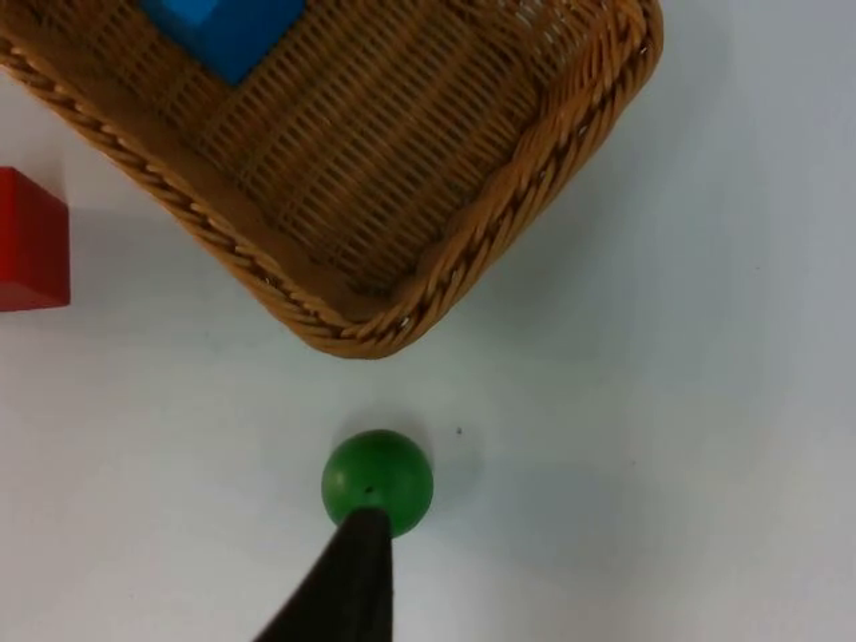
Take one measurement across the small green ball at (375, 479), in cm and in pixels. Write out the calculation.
True size ≈ 4.2 cm
Opposite edges: (324, 470), (432, 491)
Size in pixels = sqrt((432 - 324)^2 + (491 - 470)^2) = 110 px
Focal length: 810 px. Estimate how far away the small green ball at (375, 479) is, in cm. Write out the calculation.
Distance = focal length * true size / size in pixels = 810 * 4.2 / 110 = 30.9 cm
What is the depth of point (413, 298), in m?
0.283
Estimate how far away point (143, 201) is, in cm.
36.7
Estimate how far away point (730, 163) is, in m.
0.356
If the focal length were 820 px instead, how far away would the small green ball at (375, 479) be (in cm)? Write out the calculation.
Distance = focal length * true size / size in pixels = 820 * 4.2 / 110 = 31.3 cm
